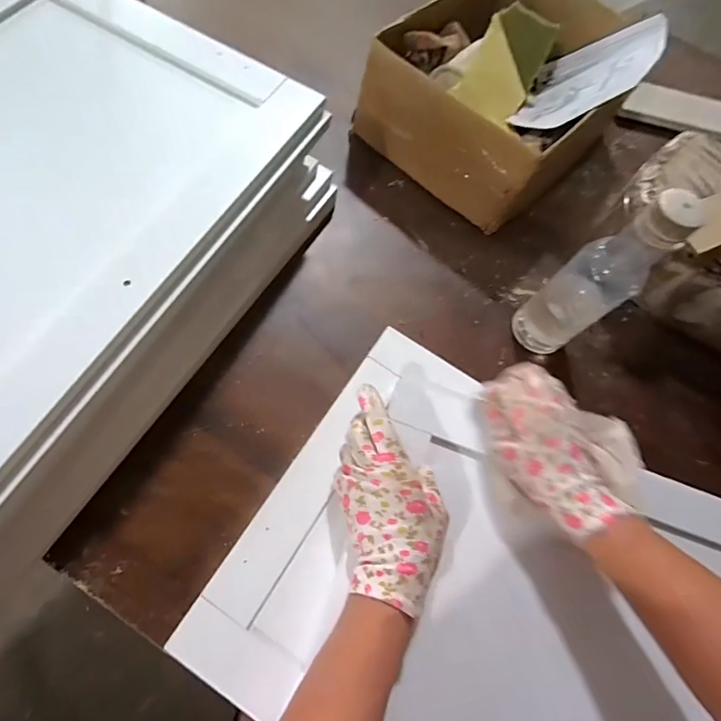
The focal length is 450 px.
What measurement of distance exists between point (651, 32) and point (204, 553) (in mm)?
806

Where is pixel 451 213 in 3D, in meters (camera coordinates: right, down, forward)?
(0.114, -0.190, 0.604)

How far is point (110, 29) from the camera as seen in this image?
431 mm

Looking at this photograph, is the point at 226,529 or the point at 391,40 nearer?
the point at 226,529

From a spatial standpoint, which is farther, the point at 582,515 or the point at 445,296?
the point at 445,296

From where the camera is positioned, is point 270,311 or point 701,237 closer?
point 270,311

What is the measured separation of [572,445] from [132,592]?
0.398m

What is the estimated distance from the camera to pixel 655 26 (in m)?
0.615

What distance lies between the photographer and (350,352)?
0.504 meters

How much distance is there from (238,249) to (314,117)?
150 mm

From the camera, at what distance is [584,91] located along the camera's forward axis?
62.2 cm

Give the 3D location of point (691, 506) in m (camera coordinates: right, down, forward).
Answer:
(0.317, 0.143, 0.461)

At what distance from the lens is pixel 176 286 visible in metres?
0.359

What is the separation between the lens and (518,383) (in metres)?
0.416

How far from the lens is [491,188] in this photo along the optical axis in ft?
1.813

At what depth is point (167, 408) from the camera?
43.5 centimetres

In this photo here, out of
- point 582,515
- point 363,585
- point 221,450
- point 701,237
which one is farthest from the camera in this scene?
point 701,237

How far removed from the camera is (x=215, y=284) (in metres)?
0.447

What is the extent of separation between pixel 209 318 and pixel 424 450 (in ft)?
0.827

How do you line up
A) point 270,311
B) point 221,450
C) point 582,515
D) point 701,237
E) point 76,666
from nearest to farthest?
point 582,515, point 221,450, point 270,311, point 701,237, point 76,666

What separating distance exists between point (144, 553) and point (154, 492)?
0.054 metres

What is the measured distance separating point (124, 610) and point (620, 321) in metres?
0.630

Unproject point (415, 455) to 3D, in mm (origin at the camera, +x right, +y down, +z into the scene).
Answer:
(49, 90, 427)
